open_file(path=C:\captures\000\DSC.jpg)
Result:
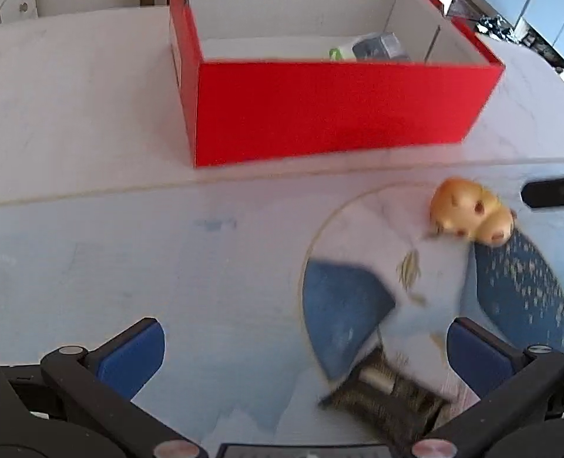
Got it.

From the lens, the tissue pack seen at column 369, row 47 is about 0.41 m away.
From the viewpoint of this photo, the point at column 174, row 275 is 0.30 m away.
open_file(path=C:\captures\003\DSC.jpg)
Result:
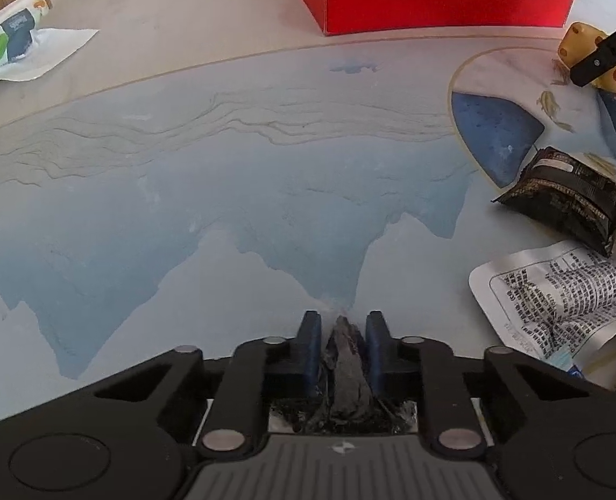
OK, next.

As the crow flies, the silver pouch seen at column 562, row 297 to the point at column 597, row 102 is 0.22 m.
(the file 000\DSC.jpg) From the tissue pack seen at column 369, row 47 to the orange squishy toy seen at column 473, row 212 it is 0.20 m.
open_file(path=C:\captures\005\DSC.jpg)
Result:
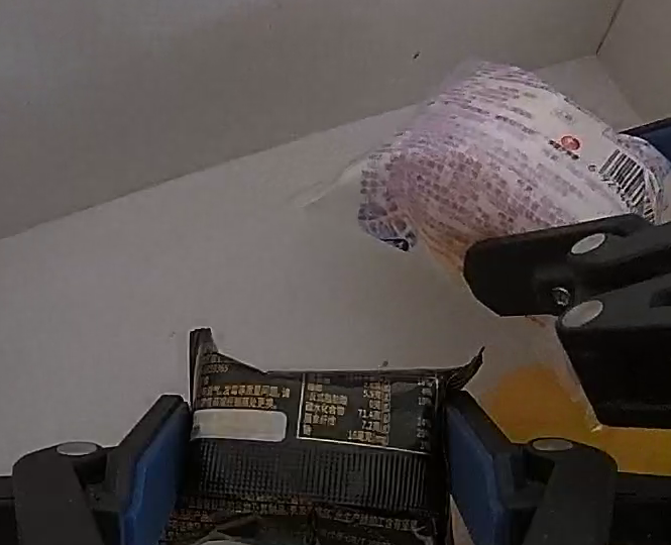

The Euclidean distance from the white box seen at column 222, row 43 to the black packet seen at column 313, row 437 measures 0.12 m.
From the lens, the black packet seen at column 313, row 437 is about 0.12 m away.
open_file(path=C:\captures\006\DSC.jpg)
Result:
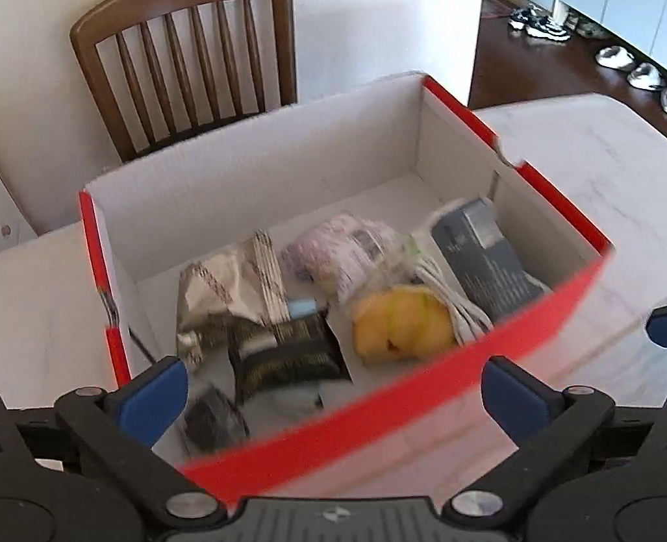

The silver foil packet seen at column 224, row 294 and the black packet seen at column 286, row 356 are 0.07 m apart.
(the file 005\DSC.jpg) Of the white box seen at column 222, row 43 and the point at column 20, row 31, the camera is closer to the point at column 20, row 31.
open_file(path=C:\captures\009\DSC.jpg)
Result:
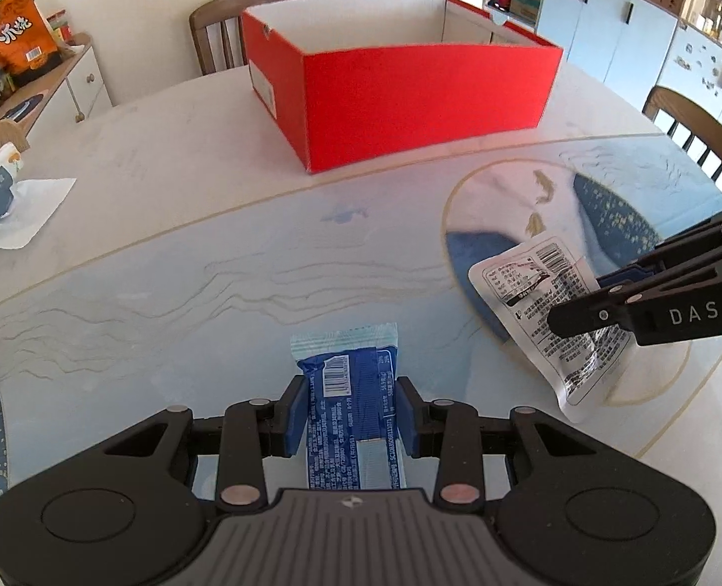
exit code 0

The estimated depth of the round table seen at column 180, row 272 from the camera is 0.24 m.
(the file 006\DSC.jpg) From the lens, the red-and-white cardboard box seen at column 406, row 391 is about 0.23 m away.
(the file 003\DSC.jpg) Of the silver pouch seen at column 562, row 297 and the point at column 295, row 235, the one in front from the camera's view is the silver pouch seen at column 562, row 297.
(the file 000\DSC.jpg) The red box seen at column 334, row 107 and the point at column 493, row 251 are 0.19 m apart.
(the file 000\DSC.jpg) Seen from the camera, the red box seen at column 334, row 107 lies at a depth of 0.34 m.
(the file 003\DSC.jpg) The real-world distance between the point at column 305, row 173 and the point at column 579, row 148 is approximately 0.19 m.
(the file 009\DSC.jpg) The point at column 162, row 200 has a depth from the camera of 0.28 m.
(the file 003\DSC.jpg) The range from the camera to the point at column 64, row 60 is 0.33 m.
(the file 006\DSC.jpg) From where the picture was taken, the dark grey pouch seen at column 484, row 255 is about 0.31 m away.
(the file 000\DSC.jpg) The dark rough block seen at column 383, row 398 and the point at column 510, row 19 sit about 2.89 m from each other.
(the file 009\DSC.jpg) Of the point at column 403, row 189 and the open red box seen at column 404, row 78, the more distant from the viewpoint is the point at column 403, row 189.
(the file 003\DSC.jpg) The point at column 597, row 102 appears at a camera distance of 0.26 m.
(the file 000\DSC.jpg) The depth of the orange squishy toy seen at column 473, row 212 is 0.33 m.
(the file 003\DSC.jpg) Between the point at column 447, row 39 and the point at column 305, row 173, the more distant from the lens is the point at column 447, row 39.
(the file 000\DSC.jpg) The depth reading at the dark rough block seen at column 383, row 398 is 0.24 m.
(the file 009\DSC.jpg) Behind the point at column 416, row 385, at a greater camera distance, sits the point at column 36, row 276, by 0.03 m.
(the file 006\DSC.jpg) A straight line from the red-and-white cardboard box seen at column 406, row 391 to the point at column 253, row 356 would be 0.09 m long.
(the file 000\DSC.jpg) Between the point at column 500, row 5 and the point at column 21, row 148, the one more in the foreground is the point at column 21, row 148.
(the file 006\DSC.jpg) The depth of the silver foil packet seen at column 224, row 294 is 0.31 m.
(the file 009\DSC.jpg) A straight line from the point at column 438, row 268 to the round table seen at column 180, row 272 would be 0.18 m long.
